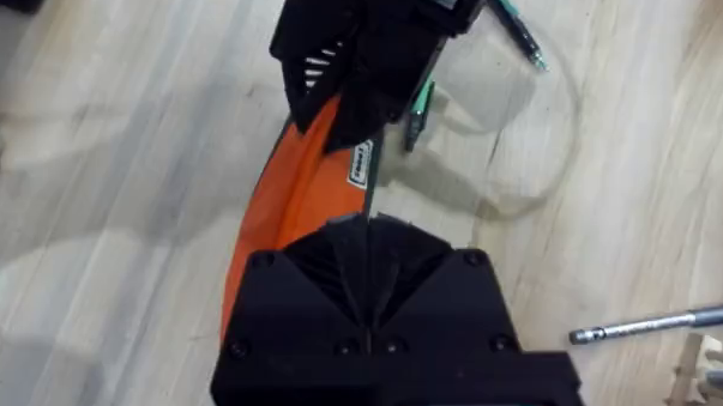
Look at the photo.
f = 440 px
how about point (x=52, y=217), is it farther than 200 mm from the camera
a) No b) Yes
b) Yes
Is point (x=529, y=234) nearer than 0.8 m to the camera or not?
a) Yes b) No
a) Yes
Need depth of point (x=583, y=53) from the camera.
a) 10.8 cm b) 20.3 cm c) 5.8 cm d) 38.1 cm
d) 38.1 cm
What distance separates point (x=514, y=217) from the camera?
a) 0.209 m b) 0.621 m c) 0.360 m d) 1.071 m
c) 0.360 m
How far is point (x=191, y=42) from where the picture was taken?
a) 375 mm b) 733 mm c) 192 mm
a) 375 mm
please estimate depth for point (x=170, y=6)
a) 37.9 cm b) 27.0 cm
a) 37.9 cm
